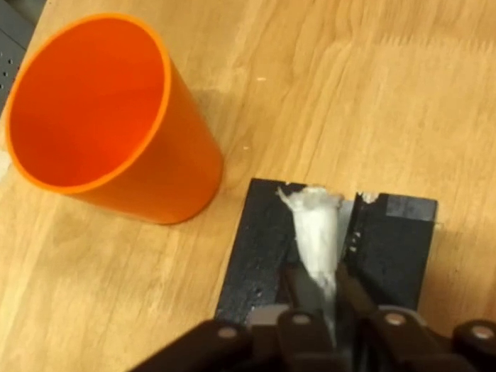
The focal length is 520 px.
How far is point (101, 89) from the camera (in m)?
0.241
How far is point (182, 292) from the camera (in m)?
0.263
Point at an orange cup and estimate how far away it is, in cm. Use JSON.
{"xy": [111, 141], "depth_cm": 26.8}
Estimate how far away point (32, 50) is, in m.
0.339
